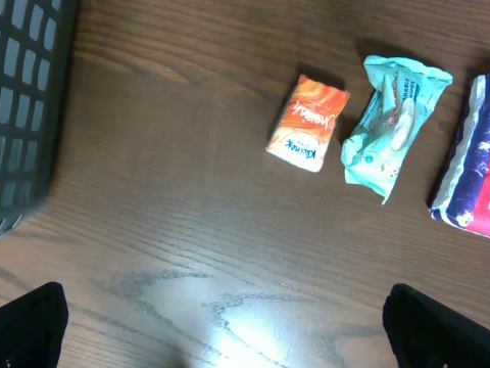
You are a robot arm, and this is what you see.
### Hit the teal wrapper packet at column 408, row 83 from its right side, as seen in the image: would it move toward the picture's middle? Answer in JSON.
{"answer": "yes"}

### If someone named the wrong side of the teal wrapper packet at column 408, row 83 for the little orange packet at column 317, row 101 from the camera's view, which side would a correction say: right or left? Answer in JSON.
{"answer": "left"}

